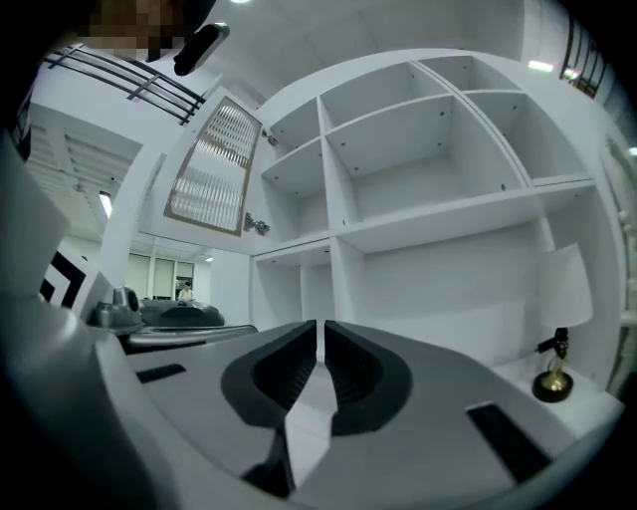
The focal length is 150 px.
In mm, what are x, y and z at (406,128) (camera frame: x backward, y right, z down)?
(-326, 253, -354)

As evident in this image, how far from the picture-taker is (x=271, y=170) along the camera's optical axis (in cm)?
50.2

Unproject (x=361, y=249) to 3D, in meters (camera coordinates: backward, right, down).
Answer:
(-0.422, 0.123, -0.006)

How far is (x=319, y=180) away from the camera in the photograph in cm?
58.0

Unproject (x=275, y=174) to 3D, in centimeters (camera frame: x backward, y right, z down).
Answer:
(-52.7, -16.6, -29.4)

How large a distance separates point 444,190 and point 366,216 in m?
0.279

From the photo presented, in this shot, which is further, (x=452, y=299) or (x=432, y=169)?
(x=432, y=169)

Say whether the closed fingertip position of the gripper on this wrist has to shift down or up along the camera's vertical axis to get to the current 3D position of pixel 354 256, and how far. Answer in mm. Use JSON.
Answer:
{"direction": "up", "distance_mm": 40}

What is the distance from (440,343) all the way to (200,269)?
25.849ft

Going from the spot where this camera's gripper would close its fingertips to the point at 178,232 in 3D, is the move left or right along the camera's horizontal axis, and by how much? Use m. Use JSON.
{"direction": "left", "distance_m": 0.314}

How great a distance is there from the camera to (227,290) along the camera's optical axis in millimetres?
1035

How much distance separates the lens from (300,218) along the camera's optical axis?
69.0 centimetres

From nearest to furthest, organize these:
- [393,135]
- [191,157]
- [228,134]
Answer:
[191,157] → [393,135] → [228,134]

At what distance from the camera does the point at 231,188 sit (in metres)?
0.408

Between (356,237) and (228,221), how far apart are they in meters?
0.351

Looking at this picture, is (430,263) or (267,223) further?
(267,223)

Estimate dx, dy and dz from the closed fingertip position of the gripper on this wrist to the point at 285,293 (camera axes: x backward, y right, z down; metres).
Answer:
(-0.416, -0.114, 0.096)

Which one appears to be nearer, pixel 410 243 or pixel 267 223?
pixel 410 243

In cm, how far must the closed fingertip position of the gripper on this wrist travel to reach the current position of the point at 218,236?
37.1

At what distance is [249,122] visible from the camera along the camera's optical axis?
483 millimetres

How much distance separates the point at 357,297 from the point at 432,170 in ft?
1.619

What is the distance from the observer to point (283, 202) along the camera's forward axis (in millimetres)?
612

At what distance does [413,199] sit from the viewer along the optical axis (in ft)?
1.436

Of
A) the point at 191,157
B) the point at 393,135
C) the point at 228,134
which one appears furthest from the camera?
the point at 228,134

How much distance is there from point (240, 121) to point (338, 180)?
490mm

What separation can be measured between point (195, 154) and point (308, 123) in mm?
518

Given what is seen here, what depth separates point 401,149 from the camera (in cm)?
40.6
